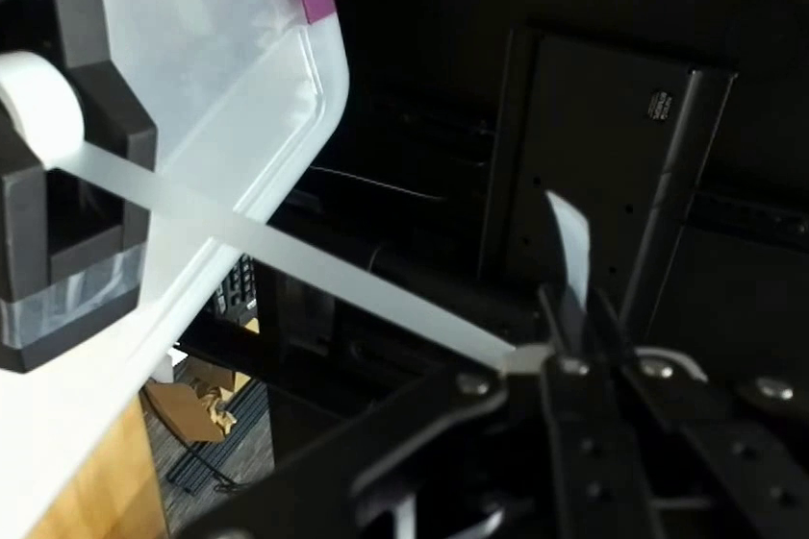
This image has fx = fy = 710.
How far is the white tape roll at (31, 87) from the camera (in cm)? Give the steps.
Real size ≈ 2.0 cm
Edge pixels: (10, 116), (64, 77)
Size in pixels = √((64 - 10)² + (116 - 77)²) = 67 px
Depth = focal length · real size / size in pixels = 710 · 2.0 / 67 = 21.2 cm
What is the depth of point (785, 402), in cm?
11.6
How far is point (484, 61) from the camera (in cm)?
69.2
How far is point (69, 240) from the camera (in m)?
0.226
